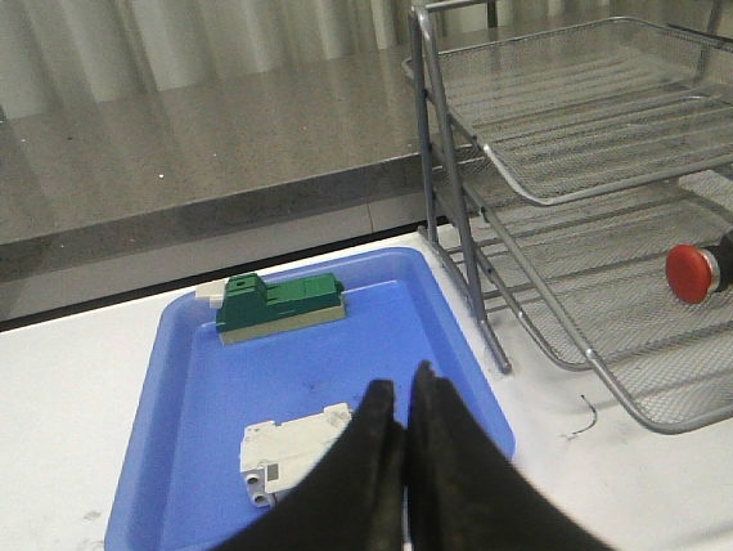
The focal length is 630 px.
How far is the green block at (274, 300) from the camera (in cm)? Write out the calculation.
Real size ~ 11.7 cm
Edges: (217, 312), (342, 287)
Apparent size = sqrt((342 - 217)**2 + (312 - 287)**2) = 127 px
Distance from the camera = focal length * real size / apparent size = 630 * 11.7 / 127 = 58.0 cm
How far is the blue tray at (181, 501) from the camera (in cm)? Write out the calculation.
Real size ~ 26.0 cm
Edges: (127, 448), (463, 337)
Apparent size = sqrt((463 - 127)**2 + (448 - 337)**2) = 354 px
Distance from the camera = focal length * real size / apparent size = 630 * 26.0 / 354 = 46.3 cm
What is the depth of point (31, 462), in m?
0.50
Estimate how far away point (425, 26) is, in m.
0.48
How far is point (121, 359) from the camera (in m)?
0.61
